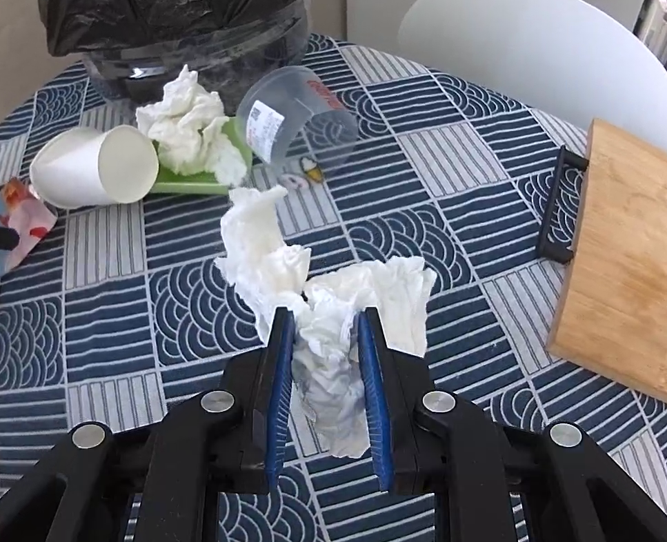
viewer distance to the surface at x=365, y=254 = 29.3 centimetres
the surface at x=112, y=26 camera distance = 23.3 centimetres
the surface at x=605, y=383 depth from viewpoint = 23.9 centimetres
